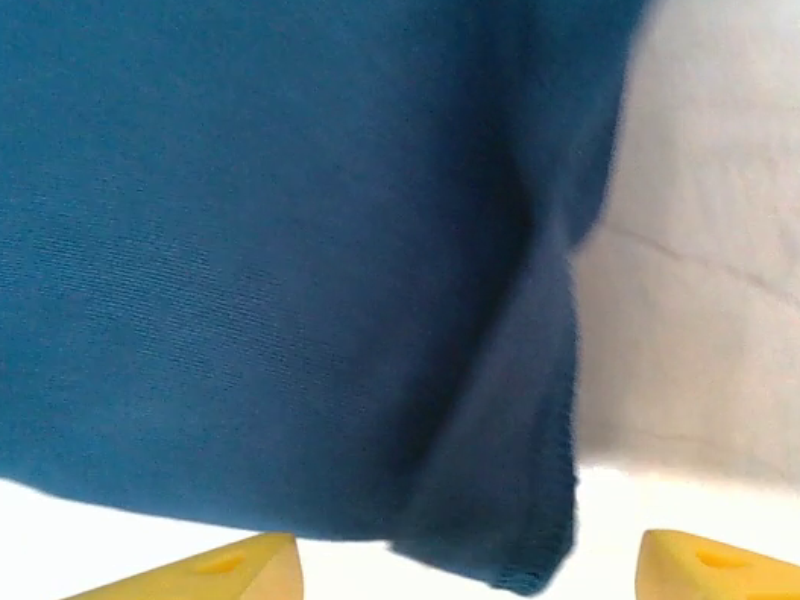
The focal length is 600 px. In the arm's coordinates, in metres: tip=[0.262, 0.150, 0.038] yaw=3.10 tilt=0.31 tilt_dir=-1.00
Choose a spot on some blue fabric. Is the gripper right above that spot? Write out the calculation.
Blue fabric: at (287, 202)
Going straight down, the gripper lands at: (480, 517)
Gap right in the image: about -0.032 m
Gap up in the image: about 0.056 m
Image right, in the arm's axes = (cos(yaw), sin(yaw)) = (cos(3.10), sin(3.10)) = (-0.999, 0.042)
Image up, in the arm's axes = (-sin(yaw), cos(yaw)) = (-0.042, -0.999)
Move = gap right * image right + gap up * image up = -0.032 * (-0.999, 0.042) + 0.056 * (-0.042, -0.999) = (0.030, -0.057) m
Goal = tip + move = (0.262, 0.150) + (0.030, -0.057) = (0.292, 0.093) m
Length of the move = sqrt(0.030^2 + (-0.057)^2) = 0.064 m
Lined up (within 0.02 m)? 0.064 >= 0.02, so no
